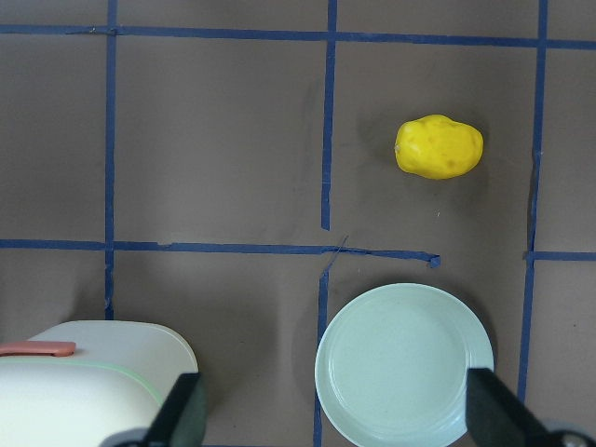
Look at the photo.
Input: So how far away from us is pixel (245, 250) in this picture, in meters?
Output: approximately 0.49 meters
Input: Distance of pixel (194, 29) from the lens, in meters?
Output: approximately 0.47 meters
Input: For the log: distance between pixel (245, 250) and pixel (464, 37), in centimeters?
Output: approximately 34 centimeters
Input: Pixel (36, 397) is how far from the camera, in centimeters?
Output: approximately 32 centimeters
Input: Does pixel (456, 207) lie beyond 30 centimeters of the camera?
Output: yes
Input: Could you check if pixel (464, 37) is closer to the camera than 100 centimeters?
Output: yes
